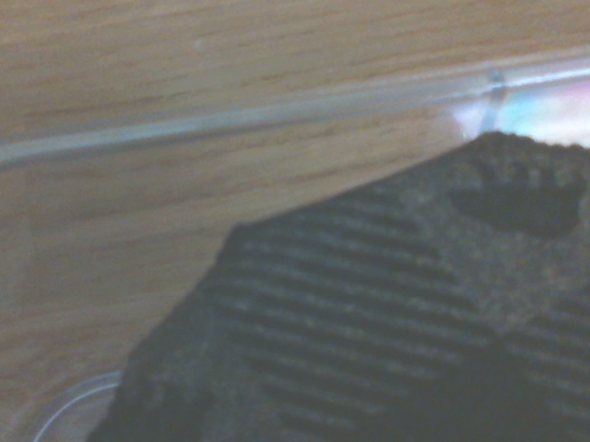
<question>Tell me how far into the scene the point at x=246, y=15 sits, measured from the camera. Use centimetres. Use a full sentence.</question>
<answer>The camera is separated from the point at x=246, y=15 by 22.1 cm.</answer>
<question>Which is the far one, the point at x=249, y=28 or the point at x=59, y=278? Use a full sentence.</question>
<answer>Of the point at x=249, y=28 and the point at x=59, y=278, the one with the larger depth is the point at x=249, y=28.</answer>
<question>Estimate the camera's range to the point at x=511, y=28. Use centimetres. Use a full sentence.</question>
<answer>The point at x=511, y=28 has a depth from the camera of 22.6 cm.</answer>
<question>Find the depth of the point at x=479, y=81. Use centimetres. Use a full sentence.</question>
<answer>The point at x=479, y=81 appears at a camera distance of 21.7 cm.</answer>
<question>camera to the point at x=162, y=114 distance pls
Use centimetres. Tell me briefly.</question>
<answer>The depth of the point at x=162, y=114 is 20.5 cm.</answer>
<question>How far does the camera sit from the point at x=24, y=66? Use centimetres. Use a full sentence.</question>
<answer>The camera sees the point at x=24, y=66 at a depth of 20.9 cm.</answer>
